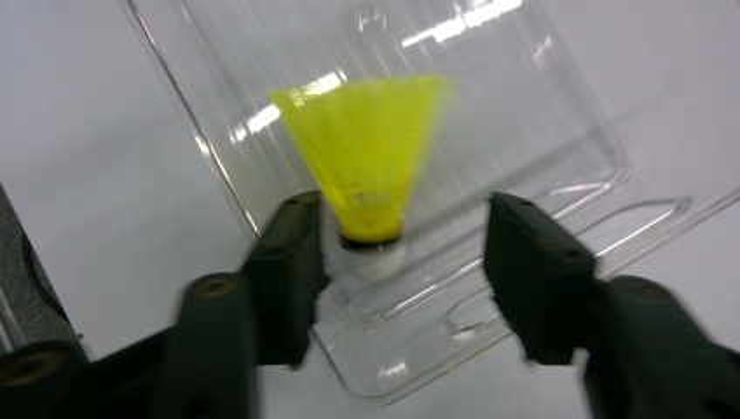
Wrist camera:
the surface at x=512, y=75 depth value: 0.181m
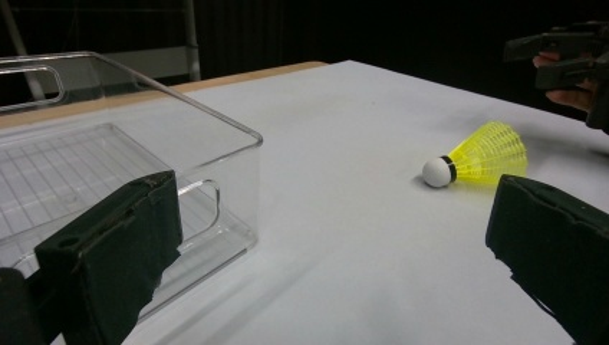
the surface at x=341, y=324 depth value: 0.170m
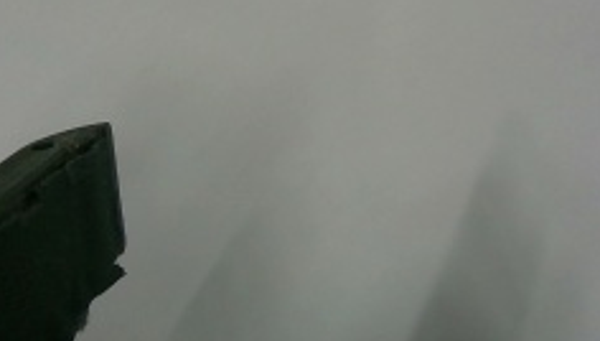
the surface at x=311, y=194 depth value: 0.139m
